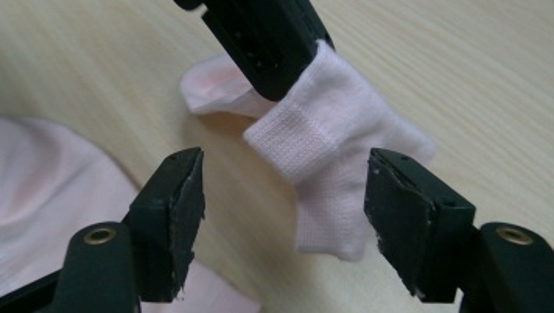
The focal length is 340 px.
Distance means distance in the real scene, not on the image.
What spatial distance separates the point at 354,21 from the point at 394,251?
20.8 cm

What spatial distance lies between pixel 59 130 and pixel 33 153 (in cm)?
1.7

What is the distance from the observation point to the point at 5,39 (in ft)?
0.632

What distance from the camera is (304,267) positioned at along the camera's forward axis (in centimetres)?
15.7

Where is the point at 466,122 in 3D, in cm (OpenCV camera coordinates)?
(11.7, -2.1, 21.7)

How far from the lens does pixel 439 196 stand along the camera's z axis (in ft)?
0.232

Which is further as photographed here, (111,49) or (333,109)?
(111,49)

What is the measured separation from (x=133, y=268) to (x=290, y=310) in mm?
107

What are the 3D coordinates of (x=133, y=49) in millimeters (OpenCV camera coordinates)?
(-90, -67, 204)

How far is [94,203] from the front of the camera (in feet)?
0.483

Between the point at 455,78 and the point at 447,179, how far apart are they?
0.081 metres

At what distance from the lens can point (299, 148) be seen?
103 mm

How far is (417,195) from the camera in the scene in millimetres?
73

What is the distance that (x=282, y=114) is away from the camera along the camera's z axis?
9.9 cm

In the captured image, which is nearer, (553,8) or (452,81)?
(452,81)

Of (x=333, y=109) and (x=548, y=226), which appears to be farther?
(x=548, y=226)

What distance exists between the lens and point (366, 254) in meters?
0.165
